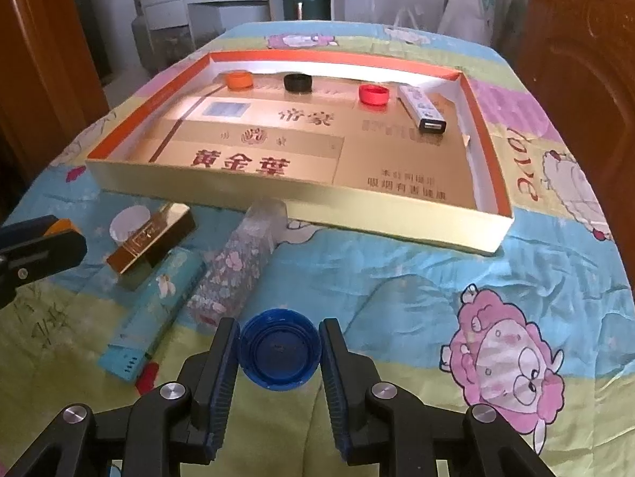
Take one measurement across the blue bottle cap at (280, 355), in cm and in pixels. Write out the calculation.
Actual size ≈ 2.9 cm
Edge pixels: (280, 308), (280, 390)
Size in the image = 390 − 308 = 82 px
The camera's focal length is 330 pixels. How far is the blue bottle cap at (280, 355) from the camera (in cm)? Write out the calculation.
Depth = focal length × actual size / size in the image = 330 × 2.9 / 82 = 11.7 cm
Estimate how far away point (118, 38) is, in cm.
216.9
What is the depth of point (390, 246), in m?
0.181
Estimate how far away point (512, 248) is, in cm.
17.4
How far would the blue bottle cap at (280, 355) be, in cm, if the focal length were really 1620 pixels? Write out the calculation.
Depth = focal length × actual size / size in the image = 1620 × 2.9 / 82 = 57.3 cm
